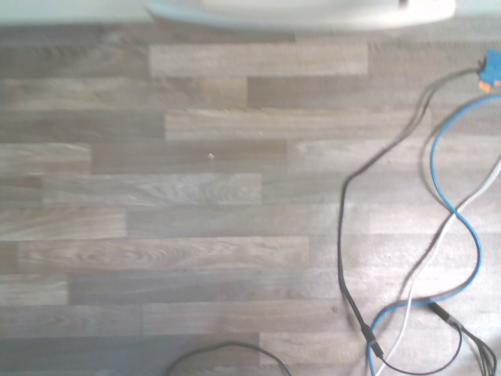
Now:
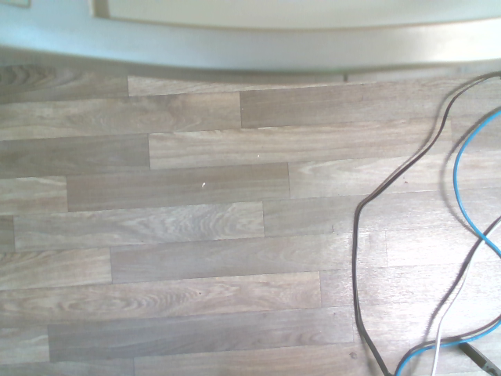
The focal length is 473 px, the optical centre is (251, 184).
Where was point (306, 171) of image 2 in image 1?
[302, 148]
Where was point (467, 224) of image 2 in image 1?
[441, 200]
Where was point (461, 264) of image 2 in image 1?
[434, 234]
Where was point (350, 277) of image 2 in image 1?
[335, 242]
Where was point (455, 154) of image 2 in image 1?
[433, 138]
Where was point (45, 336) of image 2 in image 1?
[65, 282]
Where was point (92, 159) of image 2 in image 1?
[114, 129]
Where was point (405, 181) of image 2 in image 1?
[388, 160]
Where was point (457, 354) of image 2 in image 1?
[427, 312]
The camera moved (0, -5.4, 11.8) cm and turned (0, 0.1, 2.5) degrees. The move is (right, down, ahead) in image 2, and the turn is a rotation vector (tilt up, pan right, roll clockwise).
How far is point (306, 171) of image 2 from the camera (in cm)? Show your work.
Match in image 1: (302, 148)
Lens distortion: small
Corrected for the turn = (302, 148) rotated by (0, -0.1, -2.5) degrees = (300, 146)
Shift in y = 146 − 171 = -25 px
Pixels from centre = 146 − 184 = -38 px
Depth = (focal length × move down − pixels from centre × move ahead) / shift = (473 × (-5.4) − (-38) × 11.8) / (-25) = (-2554.2 − (-448.4)) / (-25) = -2105.8 / (-25) = 84.2 cm
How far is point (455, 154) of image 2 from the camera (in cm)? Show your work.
Match in image 1: (433, 138)
Lens distortion: small
Corrected for the turn = (433, 138) rotated by (0, -0.1, -2.5) degrees = (430, 130)
Shift in x = 430 − 455 = -25 px
Pixels from centre = 430 − 251 = 179 px
Depth = (focal length × move right − pixels from centre × move ahead) / shift = (473 × 0 − 179 × 11.8) / (-25) = (0 − 2112.2) / (-25) = -2112.2 / (-25) = 84.5 cm
